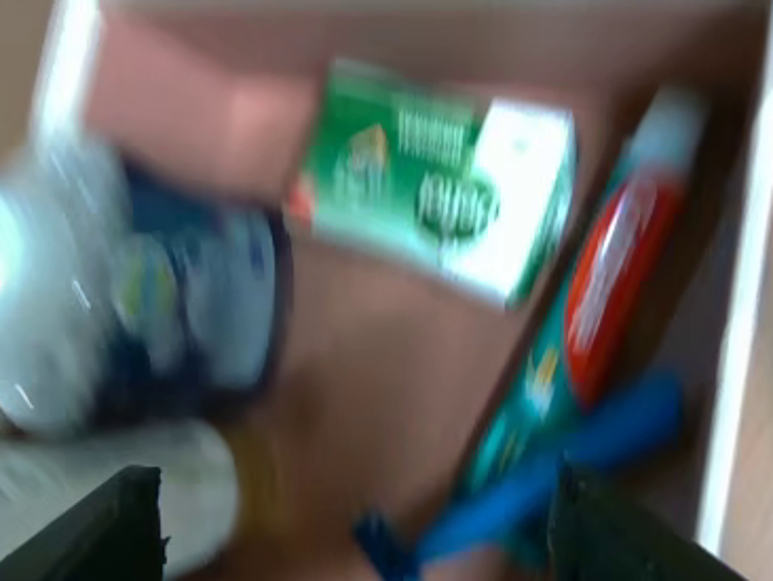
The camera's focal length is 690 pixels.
To be level with the green packet, the gripper must still advance 13 centimeters.
Horizontally, the green packet is offset from the gripper to the right.
